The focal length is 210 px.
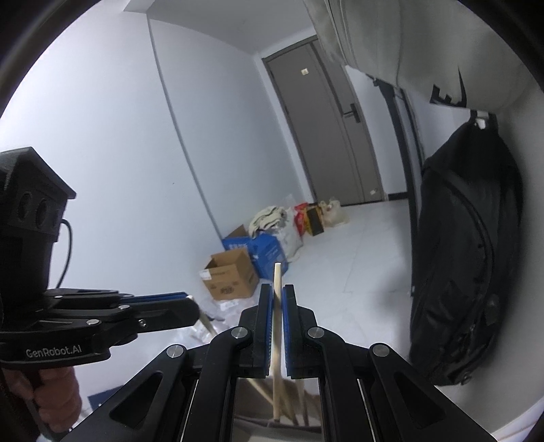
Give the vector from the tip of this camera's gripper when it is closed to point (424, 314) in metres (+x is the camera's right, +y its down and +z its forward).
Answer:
(0.211, 0.077, 0.105)

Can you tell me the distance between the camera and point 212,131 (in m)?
1.353

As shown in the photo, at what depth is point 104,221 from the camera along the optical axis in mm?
733

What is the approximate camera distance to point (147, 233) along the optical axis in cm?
93.0

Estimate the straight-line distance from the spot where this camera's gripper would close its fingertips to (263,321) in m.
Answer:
0.043

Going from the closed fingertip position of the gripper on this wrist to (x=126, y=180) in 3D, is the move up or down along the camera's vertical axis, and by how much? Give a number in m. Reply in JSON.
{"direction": "up", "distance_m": 0.321}

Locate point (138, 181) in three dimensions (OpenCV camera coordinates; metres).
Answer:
(-0.730, -0.287, 0.892)

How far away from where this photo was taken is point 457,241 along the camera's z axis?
16.1 centimetres

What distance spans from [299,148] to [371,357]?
8.108ft

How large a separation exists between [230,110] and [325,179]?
1331 millimetres

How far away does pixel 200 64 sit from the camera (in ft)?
3.982

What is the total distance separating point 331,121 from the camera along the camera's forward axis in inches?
76.92

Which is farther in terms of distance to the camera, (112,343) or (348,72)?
(348,72)

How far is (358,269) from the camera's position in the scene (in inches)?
48.09

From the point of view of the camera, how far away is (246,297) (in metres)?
1.108

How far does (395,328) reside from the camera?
729mm

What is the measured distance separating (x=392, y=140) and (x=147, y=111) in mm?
2121

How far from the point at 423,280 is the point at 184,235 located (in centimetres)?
115.0

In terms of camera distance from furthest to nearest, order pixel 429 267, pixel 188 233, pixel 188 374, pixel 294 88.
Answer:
1. pixel 294 88
2. pixel 188 233
3. pixel 429 267
4. pixel 188 374

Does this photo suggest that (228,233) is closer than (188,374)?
No

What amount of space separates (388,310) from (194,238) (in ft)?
3.683

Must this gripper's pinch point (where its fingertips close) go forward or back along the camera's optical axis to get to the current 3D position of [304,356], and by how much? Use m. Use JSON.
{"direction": "back", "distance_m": 0.058}

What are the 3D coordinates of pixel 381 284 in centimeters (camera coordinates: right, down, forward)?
(56.0, 26.0, 101.1)

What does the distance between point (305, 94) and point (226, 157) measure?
1275 millimetres

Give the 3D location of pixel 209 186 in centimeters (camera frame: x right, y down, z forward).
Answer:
(-45.7, -33.3, 131.5)

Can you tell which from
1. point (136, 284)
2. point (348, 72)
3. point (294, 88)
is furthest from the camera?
point (294, 88)
